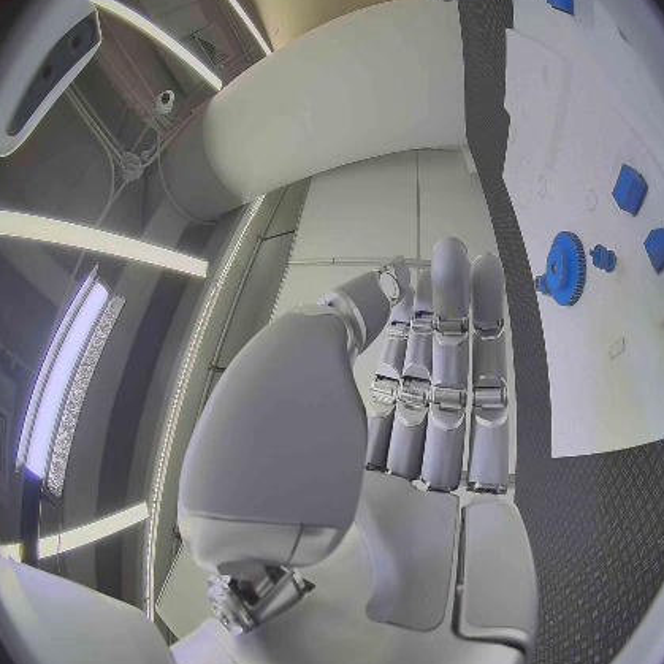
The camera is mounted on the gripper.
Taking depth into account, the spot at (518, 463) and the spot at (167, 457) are 1.67 m apart.
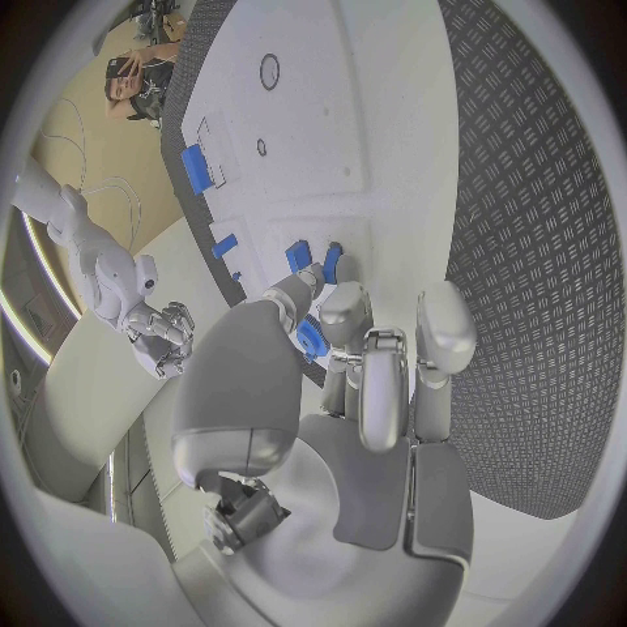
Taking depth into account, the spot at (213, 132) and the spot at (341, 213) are 0.16 m apart.
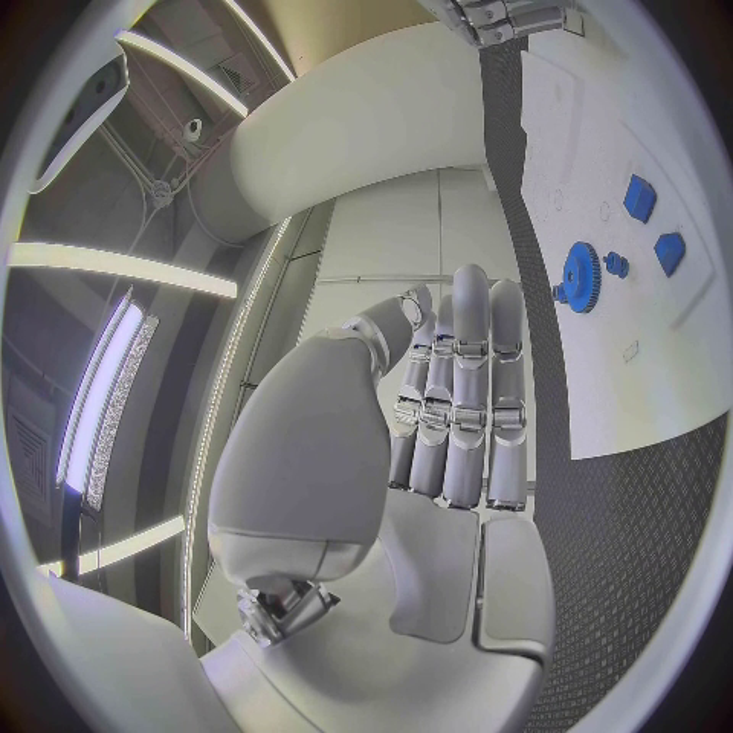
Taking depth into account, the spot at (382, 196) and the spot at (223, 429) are 1.82 m apart.
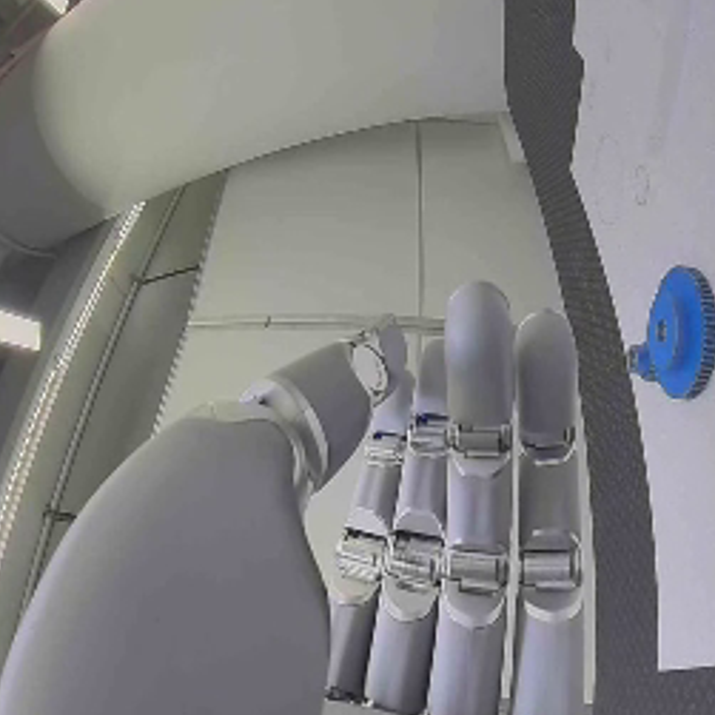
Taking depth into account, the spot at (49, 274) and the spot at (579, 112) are 2.01 m apart.
